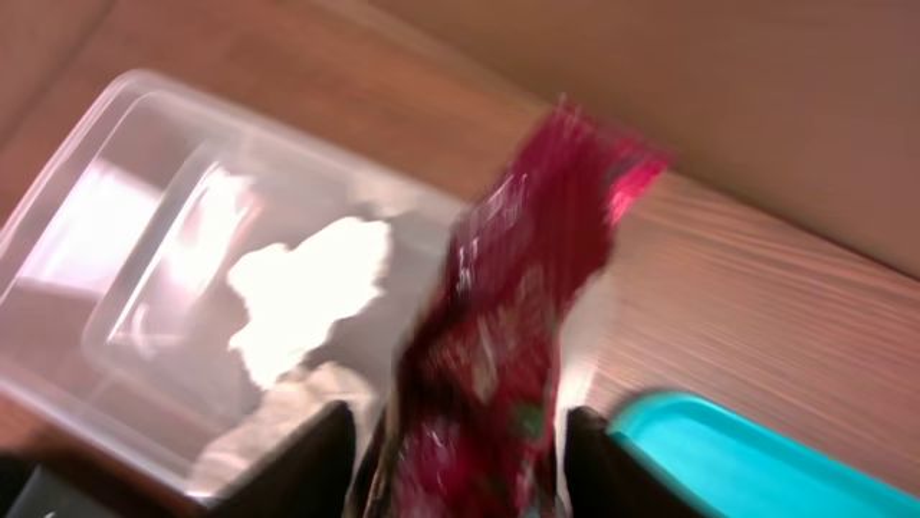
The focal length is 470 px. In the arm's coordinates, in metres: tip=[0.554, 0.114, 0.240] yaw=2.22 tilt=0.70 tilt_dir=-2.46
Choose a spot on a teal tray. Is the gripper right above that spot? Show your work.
Teal tray: at (742, 472)
Going straight down, the gripper lands at: (466, 393)
Offset right in the image ~ 0.185 m
Offset up in the image ~ -0.050 m
Image right, in the arm's axes = (cos(yaw), sin(yaw)) = (cos(2.22), sin(2.22)) = (-0.605, 0.797)
Image up, in the arm's axes = (-sin(yaw), cos(yaw)) = (-0.797, -0.605)
Move = offset right * image right + offset up * image up = 0.185 * (-0.605, 0.797) + (-0.050) * (-0.797, -0.605) = (-0.072, 0.178) m
Target = tip + move = (0.554, 0.114) + (-0.072, 0.178) = (0.482, 0.292) m
Length of the move = sqrt((-0.072)**2 + 0.178**2) = 0.192 m
Lined up (within 0.02 m)? 0.192 >= 0.02, so no
